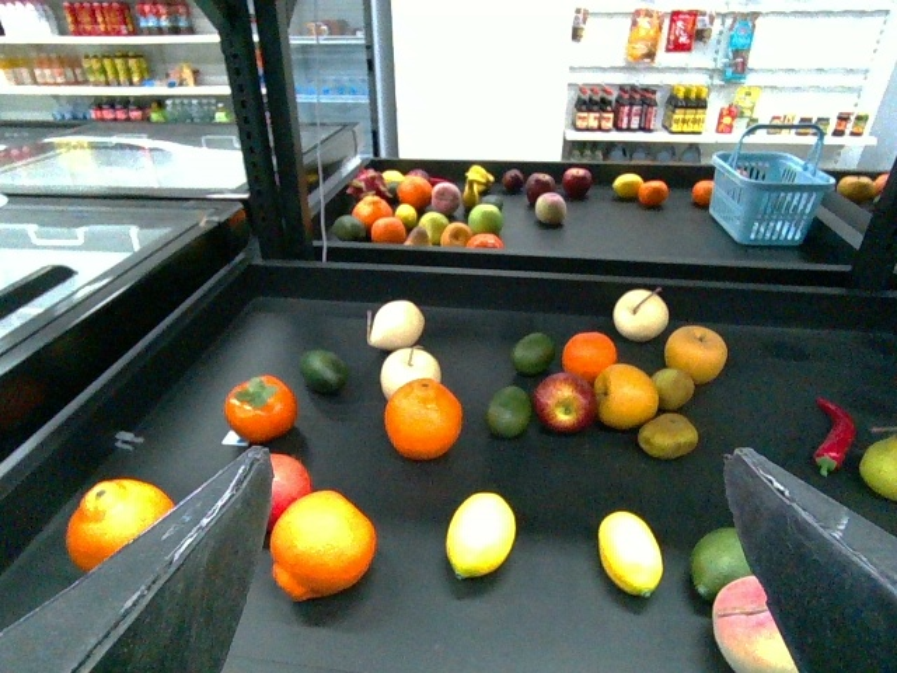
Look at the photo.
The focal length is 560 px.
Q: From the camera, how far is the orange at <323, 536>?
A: 51 centimeters
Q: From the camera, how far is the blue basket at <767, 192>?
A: 147 centimeters
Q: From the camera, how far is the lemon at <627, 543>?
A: 55 centimeters
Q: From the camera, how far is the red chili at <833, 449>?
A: 72 centimeters
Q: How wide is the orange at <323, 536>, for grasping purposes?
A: 10 centimeters
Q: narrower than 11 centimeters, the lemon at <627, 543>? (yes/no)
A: Yes
